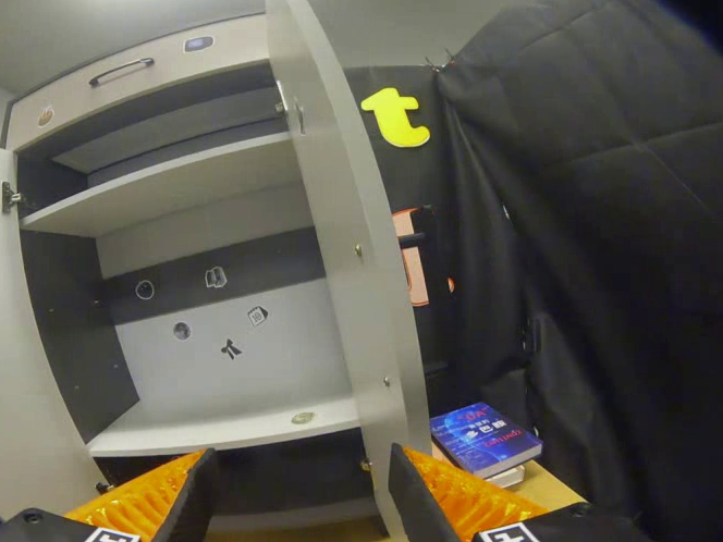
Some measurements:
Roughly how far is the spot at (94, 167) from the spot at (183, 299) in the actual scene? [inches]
15.8 inches

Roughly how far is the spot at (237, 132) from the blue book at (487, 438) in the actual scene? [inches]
35.4 inches

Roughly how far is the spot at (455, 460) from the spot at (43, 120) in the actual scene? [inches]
41.4 inches

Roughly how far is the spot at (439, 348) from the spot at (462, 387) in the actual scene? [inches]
7.3 inches

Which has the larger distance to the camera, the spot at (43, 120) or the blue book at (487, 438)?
the blue book at (487, 438)

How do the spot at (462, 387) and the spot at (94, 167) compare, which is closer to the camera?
the spot at (94, 167)

